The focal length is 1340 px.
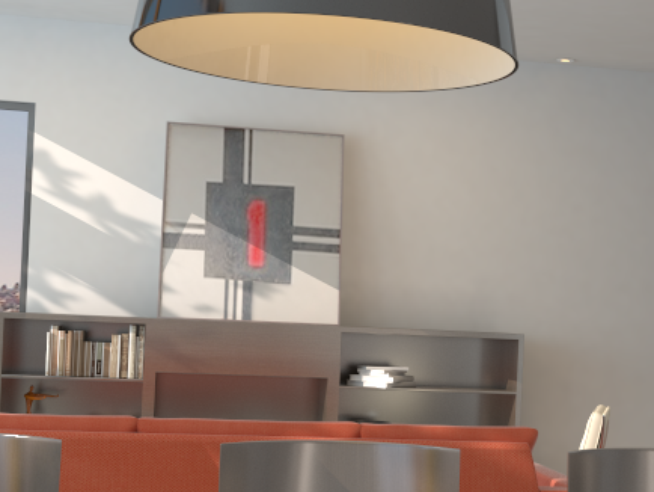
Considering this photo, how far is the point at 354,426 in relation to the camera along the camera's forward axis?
15.4ft

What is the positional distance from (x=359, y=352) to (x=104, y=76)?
8.39 feet

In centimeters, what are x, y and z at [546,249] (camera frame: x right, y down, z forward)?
(160, 2, 969)

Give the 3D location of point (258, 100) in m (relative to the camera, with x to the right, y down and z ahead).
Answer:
(-0.47, -1.01, 9.52)

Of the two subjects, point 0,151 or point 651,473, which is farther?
point 0,151

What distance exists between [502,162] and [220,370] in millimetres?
2596

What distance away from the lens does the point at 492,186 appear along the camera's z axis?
967cm

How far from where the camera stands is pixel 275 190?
9298 mm

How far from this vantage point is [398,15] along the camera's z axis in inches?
68.6

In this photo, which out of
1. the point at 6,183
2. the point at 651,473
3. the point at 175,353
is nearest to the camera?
the point at 651,473

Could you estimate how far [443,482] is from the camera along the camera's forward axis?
266cm

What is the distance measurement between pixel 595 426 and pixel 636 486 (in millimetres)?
3379

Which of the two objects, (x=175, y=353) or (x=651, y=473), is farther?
(x=175, y=353)

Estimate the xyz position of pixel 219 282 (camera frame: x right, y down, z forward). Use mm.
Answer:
(-713, 252, 9110)

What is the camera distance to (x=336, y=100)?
958 centimetres

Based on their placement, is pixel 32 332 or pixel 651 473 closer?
pixel 651 473

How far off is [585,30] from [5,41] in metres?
3.88

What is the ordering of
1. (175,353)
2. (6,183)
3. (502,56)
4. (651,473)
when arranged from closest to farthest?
(502,56) < (651,473) < (175,353) < (6,183)

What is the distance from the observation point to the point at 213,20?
2.20 m

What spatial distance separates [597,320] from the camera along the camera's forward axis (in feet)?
31.8

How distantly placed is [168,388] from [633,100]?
13.1 feet

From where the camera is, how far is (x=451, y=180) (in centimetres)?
964

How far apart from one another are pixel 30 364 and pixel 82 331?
0.59 metres
